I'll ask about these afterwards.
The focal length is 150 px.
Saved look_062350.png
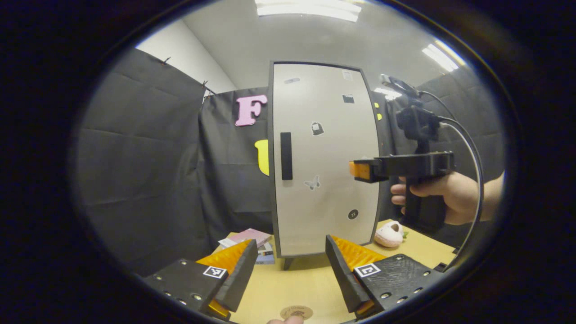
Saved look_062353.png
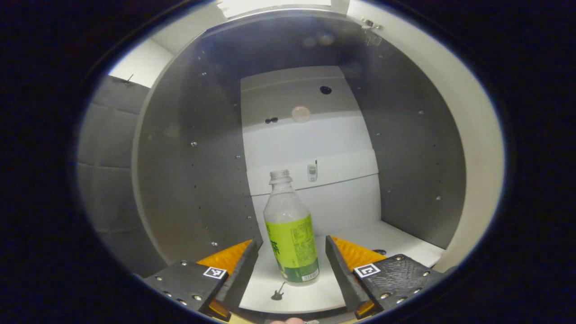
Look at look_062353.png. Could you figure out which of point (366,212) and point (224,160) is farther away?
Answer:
Measured from the camera, the farther of point (366,212) and point (224,160) is point (366,212).
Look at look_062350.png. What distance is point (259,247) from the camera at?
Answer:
The distance between the lens and point (259,247) is 26.0 inches.
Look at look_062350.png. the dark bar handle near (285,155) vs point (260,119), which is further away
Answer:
Of the pair the dark bar handle near (285,155) and point (260,119), the one farther out is point (260,119).
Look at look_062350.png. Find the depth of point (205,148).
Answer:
Point (205,148) lies at roughly 41.1 inches from the camera.
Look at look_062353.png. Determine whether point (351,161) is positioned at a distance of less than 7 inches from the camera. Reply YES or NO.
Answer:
NO
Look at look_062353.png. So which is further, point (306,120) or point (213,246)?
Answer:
Depth comparison of point (306,120) and point (213,246): the farther is point (306,120).
